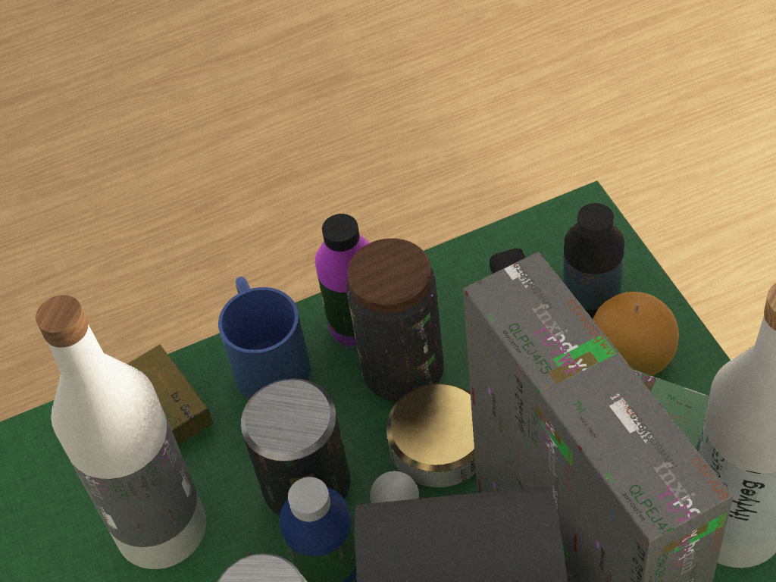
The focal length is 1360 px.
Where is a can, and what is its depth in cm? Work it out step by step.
Position in the image: (433, 435)
Edge pixels: (426, 384), (433, 486)
Apparent size = √((433 − 426)² + (486 − 384)²) = 102 px
True size ≈ 8.7 cm
Depth = focal length × true size / apparent size = 1360 × 8.7 / 102 = 116.0 cm
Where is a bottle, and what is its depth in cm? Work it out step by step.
Position in the image: (593, 258)
Edge pixels: (564, 259), (623, 262)
Apparent size = √((623 − 564)² + (262 − 259)²) = 59 px
True size ≈ 5.0 cm
Depth = focal length × true size / apparent size = 1360 × 5.0 / 59 = 115.3 cm
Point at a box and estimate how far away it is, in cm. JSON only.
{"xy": [585, 435], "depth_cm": 81.6}
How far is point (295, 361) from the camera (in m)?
1.153
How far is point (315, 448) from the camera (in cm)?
102.6
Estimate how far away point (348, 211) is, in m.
2.127
